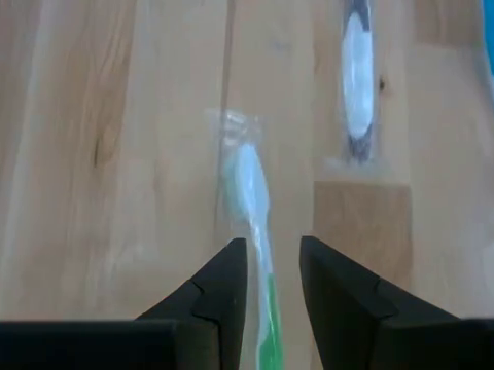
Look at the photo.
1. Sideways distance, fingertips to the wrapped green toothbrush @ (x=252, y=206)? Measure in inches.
0.3 inches to the left
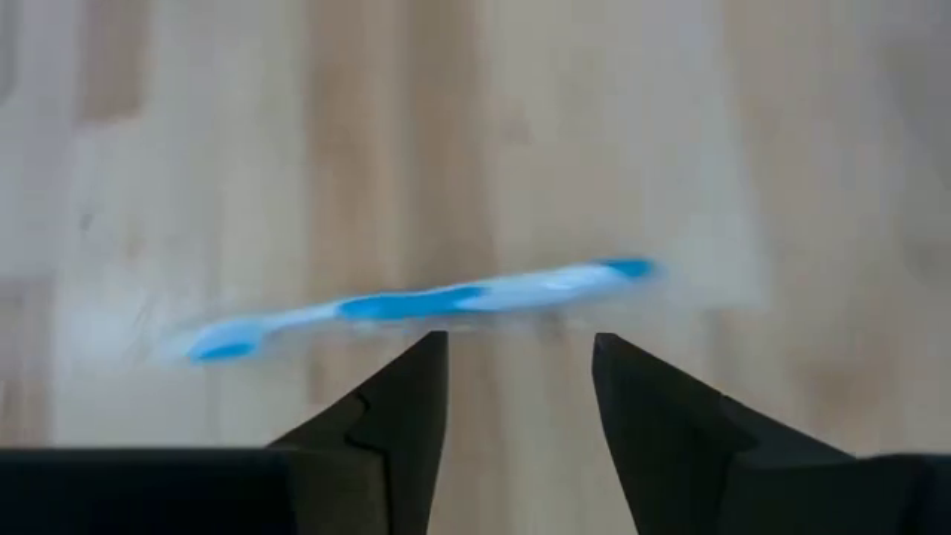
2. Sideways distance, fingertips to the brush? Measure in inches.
1.1 inches to the left
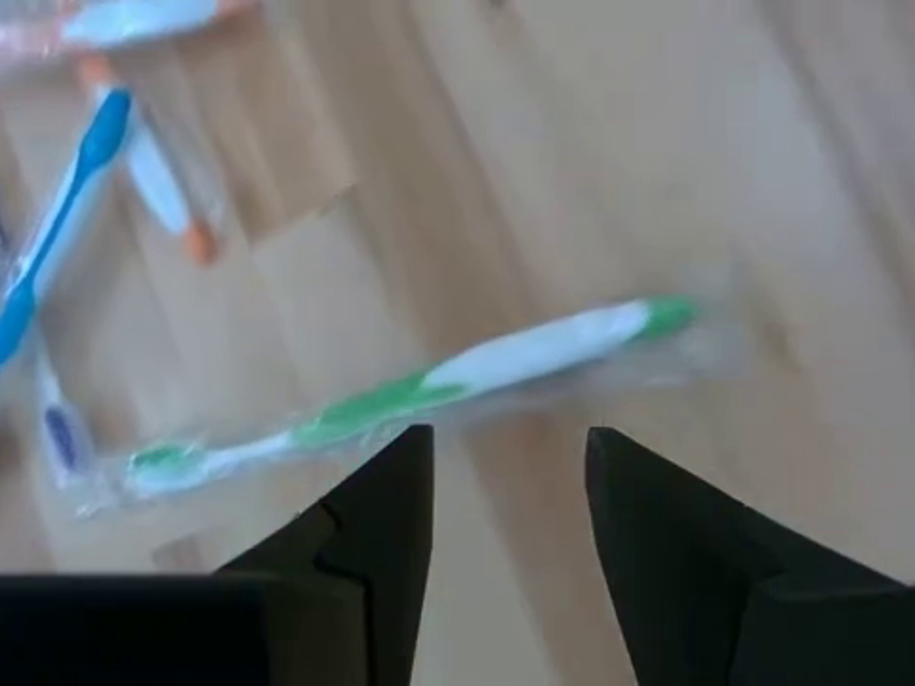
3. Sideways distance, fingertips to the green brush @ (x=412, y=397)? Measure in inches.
0.9 inches to the left
